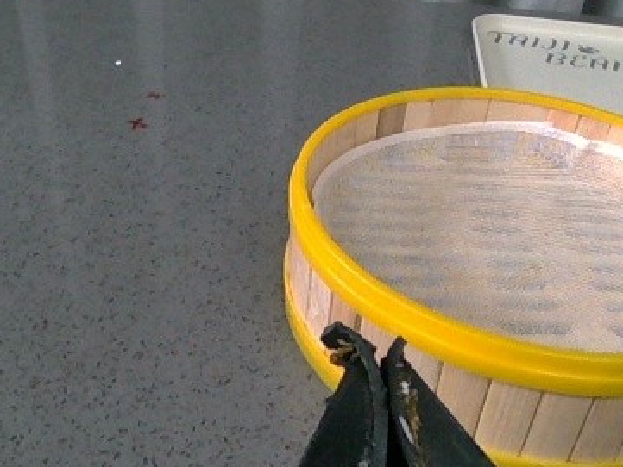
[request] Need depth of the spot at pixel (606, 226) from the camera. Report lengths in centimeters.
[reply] Somewhere near 35.7 centimeters.
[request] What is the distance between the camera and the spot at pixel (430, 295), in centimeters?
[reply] Its depth is about 30.0 centimeters.
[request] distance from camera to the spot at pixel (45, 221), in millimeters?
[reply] About 378 millimeters.
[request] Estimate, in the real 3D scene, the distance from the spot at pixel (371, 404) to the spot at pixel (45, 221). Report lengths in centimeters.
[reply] approx 33.2 centimeters
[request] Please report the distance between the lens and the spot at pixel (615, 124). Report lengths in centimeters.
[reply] It's about 38.0 centimeters away.
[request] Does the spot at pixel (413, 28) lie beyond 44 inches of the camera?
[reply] no
